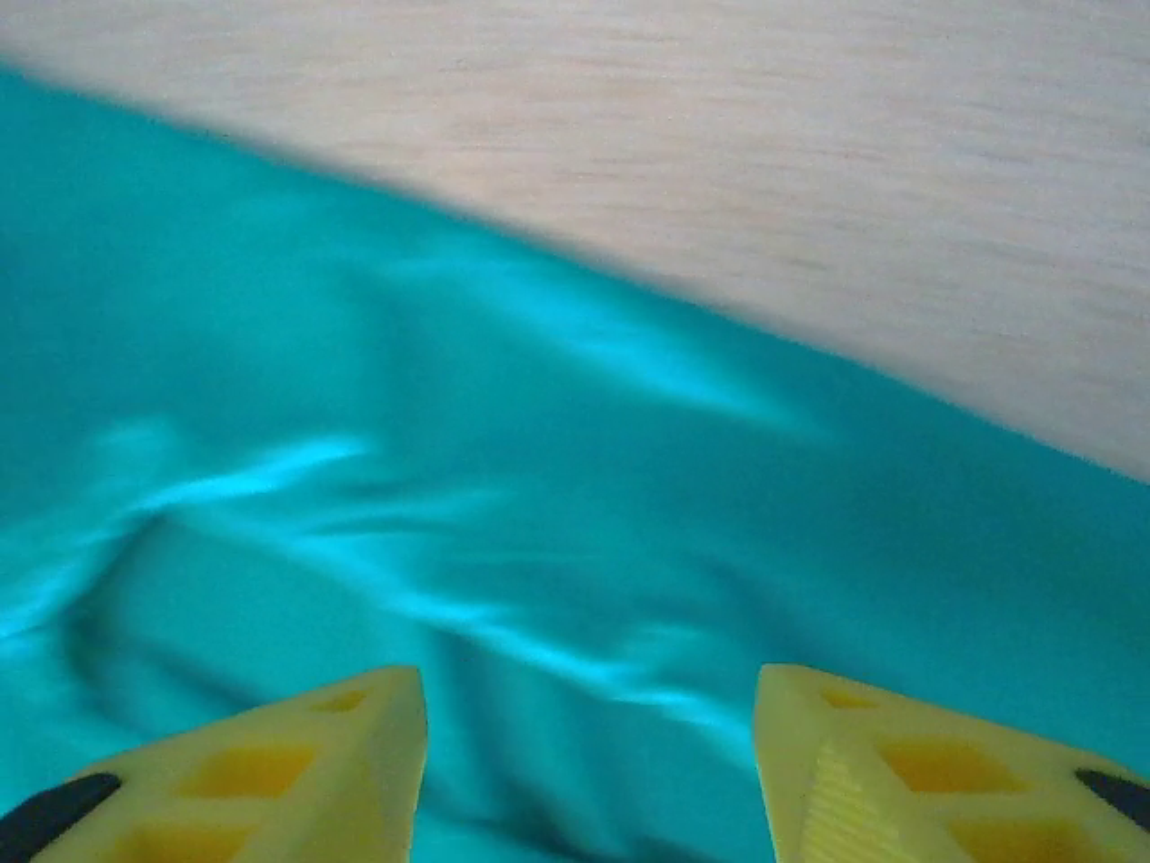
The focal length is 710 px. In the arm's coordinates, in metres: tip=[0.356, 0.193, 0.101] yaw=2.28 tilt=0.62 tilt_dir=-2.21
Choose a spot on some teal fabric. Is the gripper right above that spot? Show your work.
Teal fabric: pixel (333, 430)
Where the gripper would land: (639, 623)
Offset right in the image ~ -0.083 m
Offset up in the image ~ 0.052 m
Image right, in the arm's axes = (cos(yaw), sin(yaw)) = (cos(2.28), sin(2.28)) = (-0.651, 0.759)
Image up, in the arm's axes = (-sin(yaw), cos(yaw)) = (-0.759, -0.651)
Move = offset right * image right + offset up * image up = -0.083 * (-0.651, 0.759) + 0.052 * (-0.759, -0.651) = (0.015, -0.097) m
New position = tip + move = (0.356, 0.193) + (0.015, -0.097) = (0.371, 0.096) m
Distance to move = sqrt(0.015**2 + (-0.097)**2) = 0.098 m
Lined up (within 0.02 m)? 0.098 >= 0.02, so no
